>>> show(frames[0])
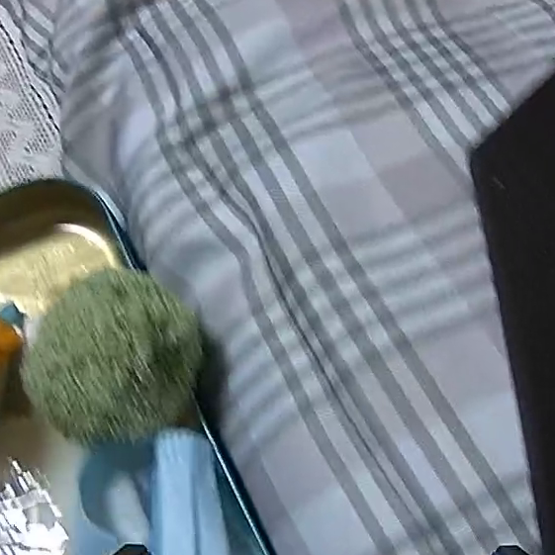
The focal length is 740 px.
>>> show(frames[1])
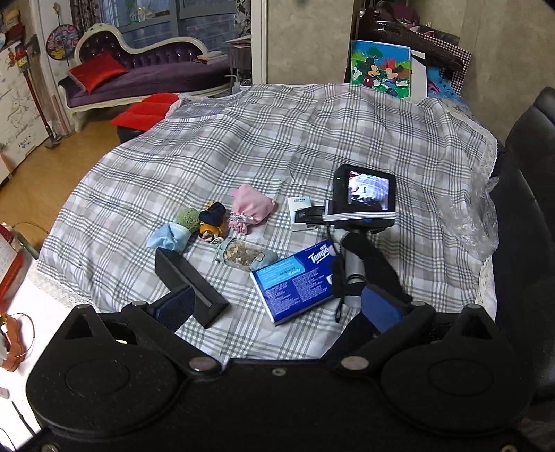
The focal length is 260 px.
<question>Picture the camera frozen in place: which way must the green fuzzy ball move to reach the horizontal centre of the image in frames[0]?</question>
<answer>Right</answer>
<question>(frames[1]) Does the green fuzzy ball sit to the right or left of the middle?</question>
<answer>Left</answer>
